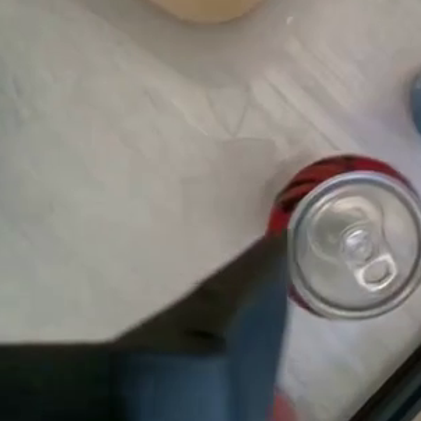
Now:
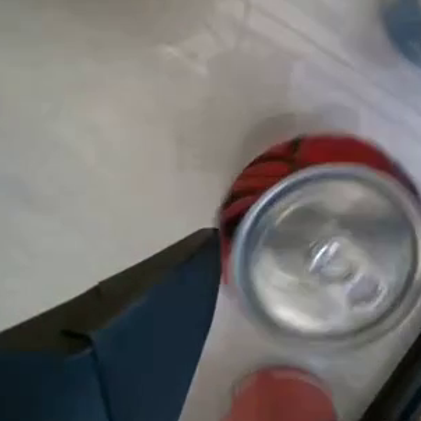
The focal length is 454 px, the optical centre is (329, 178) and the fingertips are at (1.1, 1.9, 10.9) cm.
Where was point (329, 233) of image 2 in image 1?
[361, 223]
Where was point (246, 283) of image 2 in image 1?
[294, 250]
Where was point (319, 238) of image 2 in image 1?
[352, 226]
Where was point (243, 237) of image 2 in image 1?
[298, 214]
